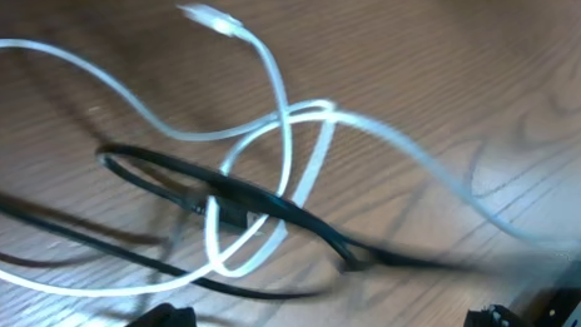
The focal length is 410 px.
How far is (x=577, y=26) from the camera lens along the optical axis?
43.8 cm

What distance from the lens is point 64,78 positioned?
189mm

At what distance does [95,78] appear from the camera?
19.5 centimetres

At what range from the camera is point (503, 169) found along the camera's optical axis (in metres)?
0.364

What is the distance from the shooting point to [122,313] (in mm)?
199

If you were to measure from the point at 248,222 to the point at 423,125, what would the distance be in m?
0.159

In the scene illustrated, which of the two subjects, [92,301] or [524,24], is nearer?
[92,301]

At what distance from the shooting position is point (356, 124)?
273 mm

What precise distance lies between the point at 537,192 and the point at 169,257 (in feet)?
1.210

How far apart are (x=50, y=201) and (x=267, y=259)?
0.112m

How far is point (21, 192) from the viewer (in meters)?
0.180

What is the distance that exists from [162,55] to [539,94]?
36.8cm

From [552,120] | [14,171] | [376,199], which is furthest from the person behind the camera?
[552,120]

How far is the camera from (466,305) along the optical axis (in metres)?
0.336

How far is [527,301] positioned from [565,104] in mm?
220

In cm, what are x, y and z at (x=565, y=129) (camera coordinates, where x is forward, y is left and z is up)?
(42.5, -30.7, 3.9)

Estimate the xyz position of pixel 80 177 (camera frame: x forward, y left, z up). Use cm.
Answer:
(19.1, 9.3, -0.6)

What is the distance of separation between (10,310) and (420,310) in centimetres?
25.8

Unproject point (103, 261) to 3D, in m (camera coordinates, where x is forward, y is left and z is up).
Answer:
(0.195, 0.086, -0.045)

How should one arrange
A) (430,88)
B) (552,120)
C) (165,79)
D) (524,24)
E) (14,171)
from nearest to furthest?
(14,171)
(165,79)
(430,88)
(524,24)
(552,120)

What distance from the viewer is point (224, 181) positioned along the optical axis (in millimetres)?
225

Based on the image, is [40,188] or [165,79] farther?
[165,79]

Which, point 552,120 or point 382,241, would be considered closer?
point 382,241
